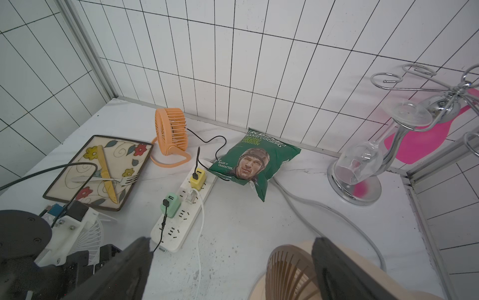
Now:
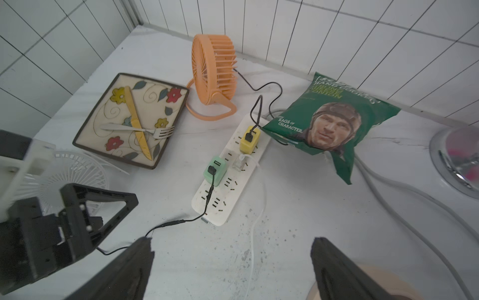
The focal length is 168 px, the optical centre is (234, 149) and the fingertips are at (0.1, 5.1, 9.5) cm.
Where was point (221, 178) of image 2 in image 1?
[176, 211]
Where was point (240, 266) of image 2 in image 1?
[192, 285]
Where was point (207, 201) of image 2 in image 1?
[162, 229]
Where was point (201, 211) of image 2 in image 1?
[158, 240]
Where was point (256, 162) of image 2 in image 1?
[204, 195]
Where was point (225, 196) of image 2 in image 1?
[179, 225]
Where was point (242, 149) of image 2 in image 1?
[192, 186]
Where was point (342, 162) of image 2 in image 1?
[258, 187]
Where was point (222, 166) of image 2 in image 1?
[174, 199]
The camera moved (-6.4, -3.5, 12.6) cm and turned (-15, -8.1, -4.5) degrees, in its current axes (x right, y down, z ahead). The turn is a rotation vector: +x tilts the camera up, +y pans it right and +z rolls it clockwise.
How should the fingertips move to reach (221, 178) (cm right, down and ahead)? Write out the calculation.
Match in image 1: (176, 211)
Lens distortion: small
Without the rotation = (176, 211) rotated by (15, 8.1, 4.5) degrees = (201, 160)
Parallax in x = 201 - 221 = -20 px
Pixels from centre = 201 - 234 = -33 px
Depth = (focal length * move right - pixels from centre * move ahead) / parallax = (168 * (-6.4) - (-33) * 12.6) / (-20) = (-1075.2 - (-415.8)) / (-20) = -659.4 / (-20) = 33.0 cm
Right of the camera ~ -2.6 cm
Down from the camera ~ 5.3 cm
Offset = (right, down, depth) - fingertips = (-2.6, 5.3, 33.0) - (0.1, 5.1, 9.5) = (-2.7, 0.2, 23.5) cm
Would the fingertips close on that exact spot? no
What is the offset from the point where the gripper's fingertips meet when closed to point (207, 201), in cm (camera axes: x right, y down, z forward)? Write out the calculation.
Match in image 1: (162, 229)
Lens distortion: small, but non-square pixels can throw off triangulation
Estimated depth ~ 29.1 cm
Right of the camera ~ -4.7 cm
Down from the camera ~ 8.4 cm
Offset = (right, down, depth) - fingertips = (-4.7, 8.4, 29.1) - (0.1, 5.1, 9.5) = (-4.8, 3.3, 19.6) cm
Would the fingertips close on that exact spot? no
